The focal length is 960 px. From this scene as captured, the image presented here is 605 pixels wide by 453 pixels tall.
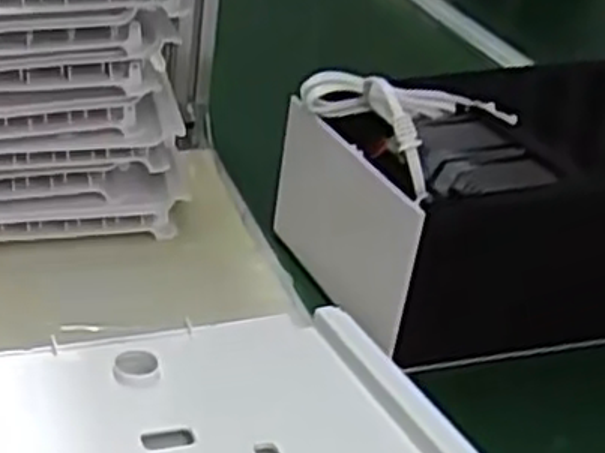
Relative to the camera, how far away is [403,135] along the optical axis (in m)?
0.67

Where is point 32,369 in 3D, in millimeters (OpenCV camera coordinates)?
(-117, 63, 408)

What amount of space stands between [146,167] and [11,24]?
0.533 ft

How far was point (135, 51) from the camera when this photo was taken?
746 millimetres

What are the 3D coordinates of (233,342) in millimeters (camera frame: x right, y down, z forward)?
(-31, 52, 439)

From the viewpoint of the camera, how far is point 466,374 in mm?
727

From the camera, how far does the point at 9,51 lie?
28.10 inches

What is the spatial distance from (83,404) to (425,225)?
312mm

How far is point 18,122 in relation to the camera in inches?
29.20

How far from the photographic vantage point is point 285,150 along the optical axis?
0.82 m

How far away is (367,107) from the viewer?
2.614 ft

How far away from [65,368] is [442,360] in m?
0.37

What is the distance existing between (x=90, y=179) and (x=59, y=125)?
2.19 inches

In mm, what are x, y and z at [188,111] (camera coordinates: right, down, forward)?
(-118, -119, 1006)

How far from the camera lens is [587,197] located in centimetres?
70.4

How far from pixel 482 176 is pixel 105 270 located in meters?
0.29

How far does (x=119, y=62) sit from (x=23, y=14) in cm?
8.4

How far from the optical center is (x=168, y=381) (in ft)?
1.36
